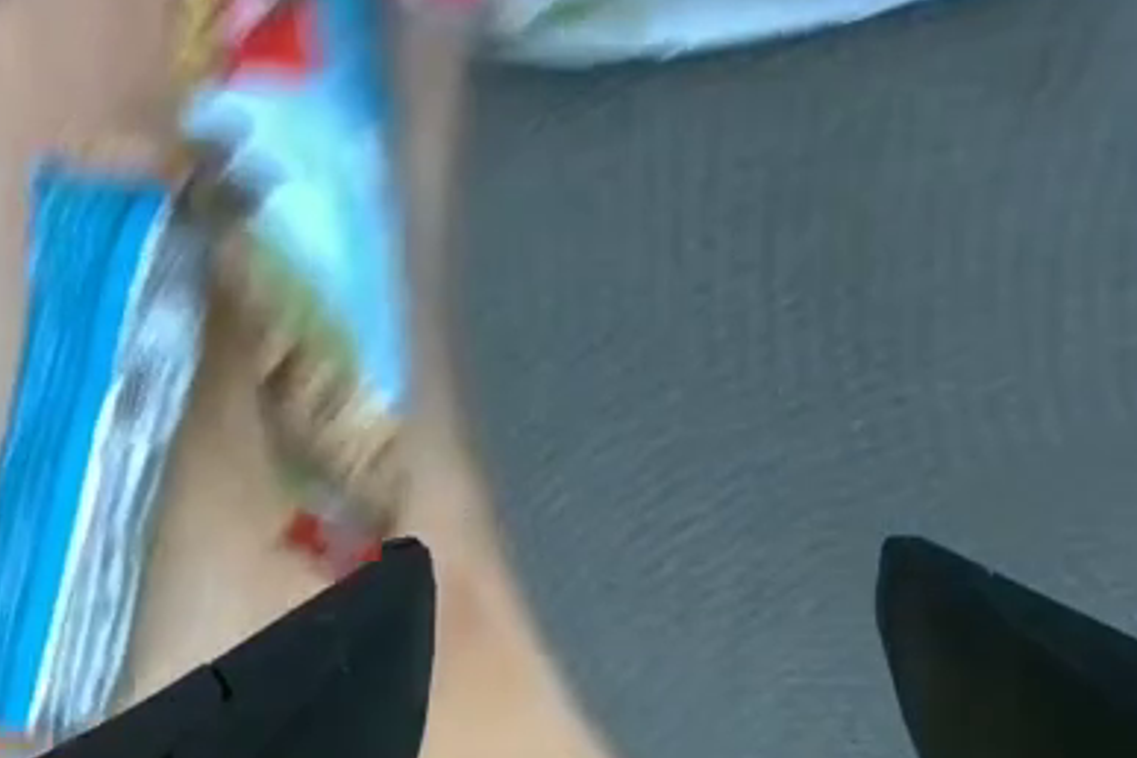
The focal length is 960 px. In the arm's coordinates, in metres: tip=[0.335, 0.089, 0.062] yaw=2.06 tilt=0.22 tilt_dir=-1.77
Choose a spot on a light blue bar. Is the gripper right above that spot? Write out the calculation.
Light blue bar: at (69, 486)
Going straight down, the gripper lands at: (713, 446)
Offset right in the image ≈ -0.113 m
Offset up in the image ≈ -0.006 m
Image right, in the arm's axes = (cos(yaw), sin(yaw)) = (cos(2.06), sin(2.06)) = (-0.470, 0.883)
Image up, in the arm's axes = (-sin(yaw), cos(yaw)) = (-0.883, -0.470)
Move = offset right × image right + offset up × image up = -0.113 × (-0.470, 0.883) + (-0.006) × (-0.883, -0.470) = (0.058, -0.097) m
Goal = tip + move = (0.335, 0.089) + (0.058, -0.097) = (0.393, -0.008) m
Distance to move = √(0.058² + (-0.097)²) = 0.113 m
Lined up (within 0.02 m)? 0.113 ≥ 0.02, so no
